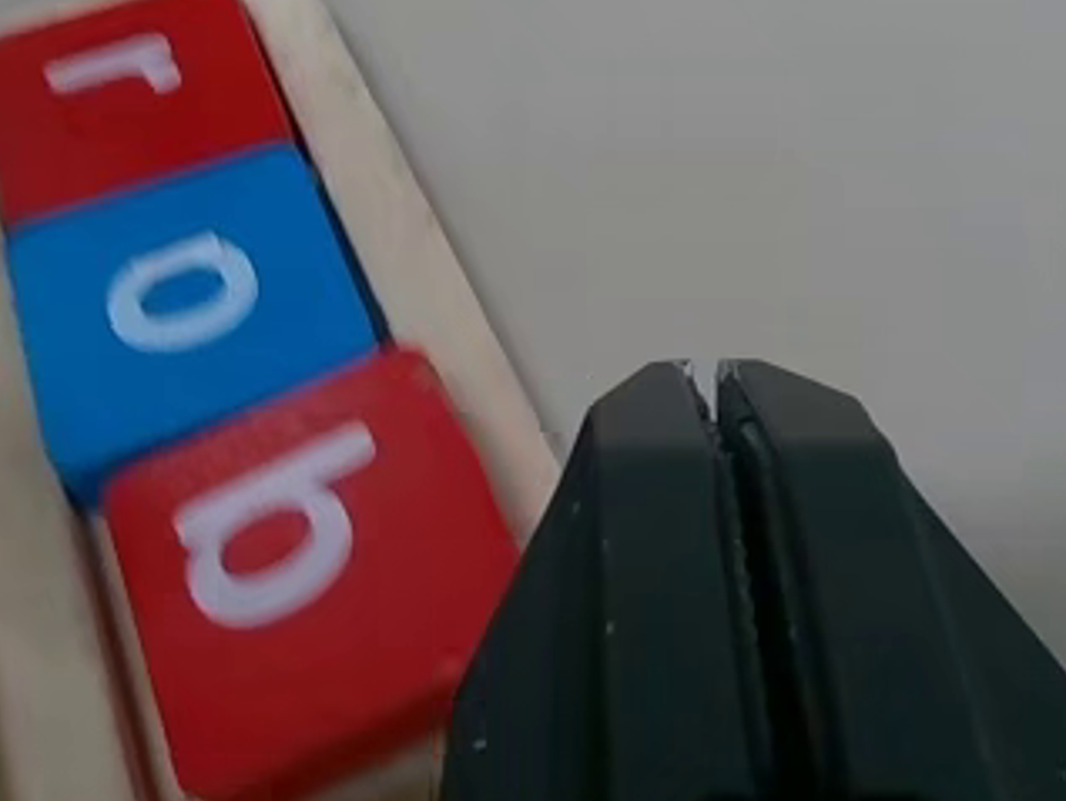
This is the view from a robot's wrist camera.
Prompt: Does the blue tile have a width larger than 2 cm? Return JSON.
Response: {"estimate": true}

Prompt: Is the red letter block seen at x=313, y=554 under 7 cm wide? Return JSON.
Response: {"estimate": true}

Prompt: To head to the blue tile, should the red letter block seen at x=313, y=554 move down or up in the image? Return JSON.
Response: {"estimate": "up"}

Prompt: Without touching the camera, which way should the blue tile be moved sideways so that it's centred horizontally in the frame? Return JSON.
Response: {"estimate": "right"}

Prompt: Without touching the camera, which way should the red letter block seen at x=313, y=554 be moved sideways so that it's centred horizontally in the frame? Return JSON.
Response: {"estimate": "right"}

